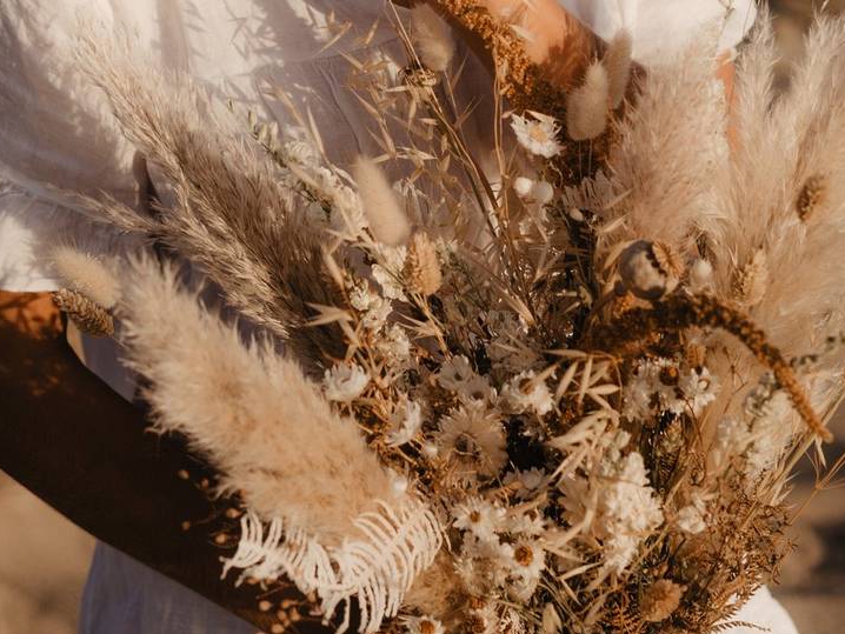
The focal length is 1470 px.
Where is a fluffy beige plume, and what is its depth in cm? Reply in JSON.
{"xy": [275, 454], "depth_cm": 67.6}
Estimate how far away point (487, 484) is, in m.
0.765
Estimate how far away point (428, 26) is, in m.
0.764
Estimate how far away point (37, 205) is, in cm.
87.6
